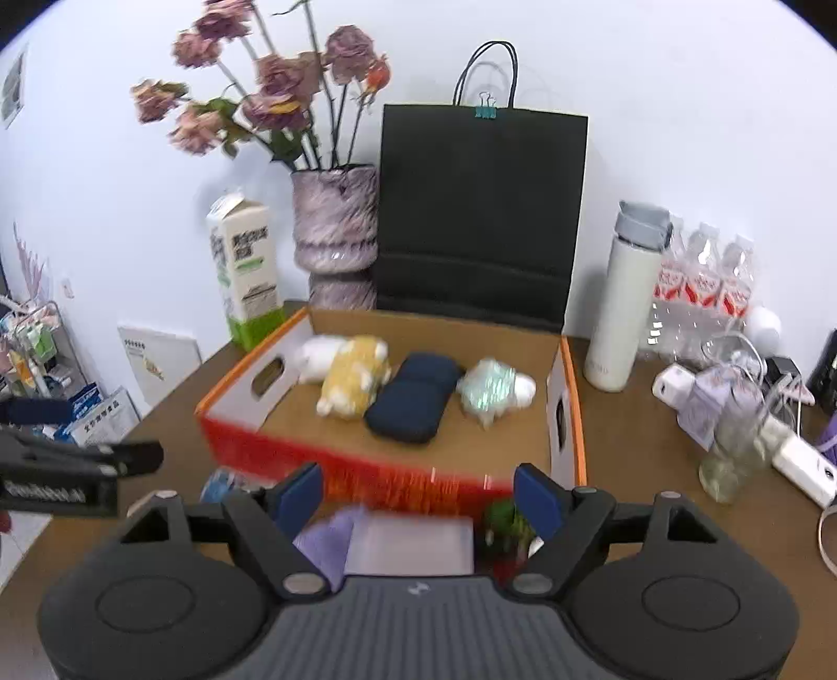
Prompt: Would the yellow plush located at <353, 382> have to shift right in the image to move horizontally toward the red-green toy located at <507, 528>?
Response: yes

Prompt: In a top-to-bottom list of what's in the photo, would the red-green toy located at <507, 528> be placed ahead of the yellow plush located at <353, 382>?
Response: no

